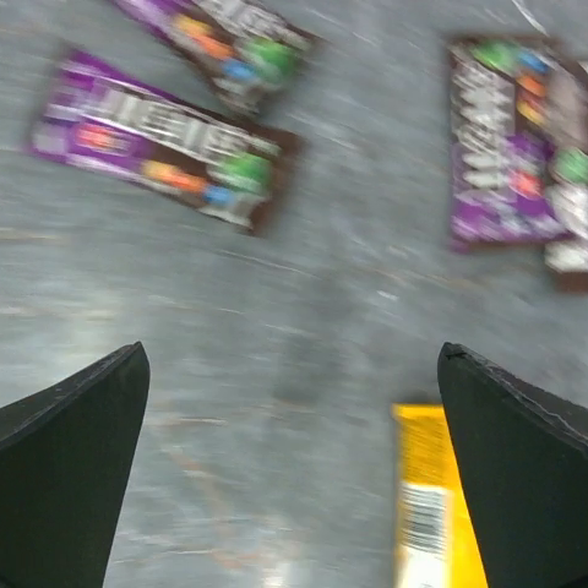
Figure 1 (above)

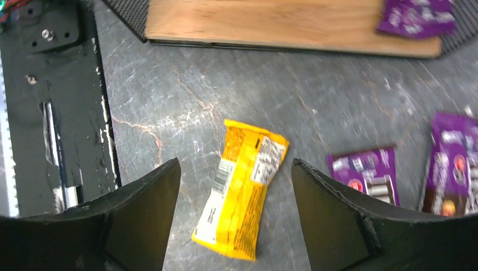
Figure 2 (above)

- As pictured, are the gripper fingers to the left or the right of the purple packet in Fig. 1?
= right
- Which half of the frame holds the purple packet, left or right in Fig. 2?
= right
